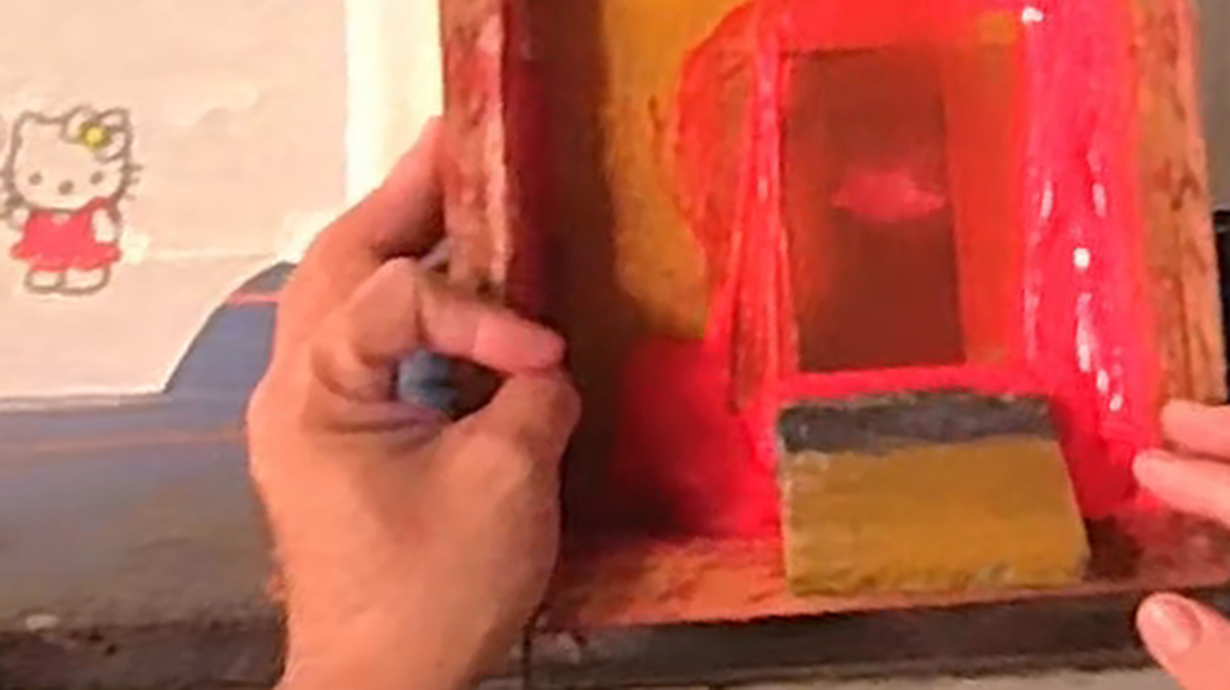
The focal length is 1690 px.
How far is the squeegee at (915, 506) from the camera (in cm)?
51.3
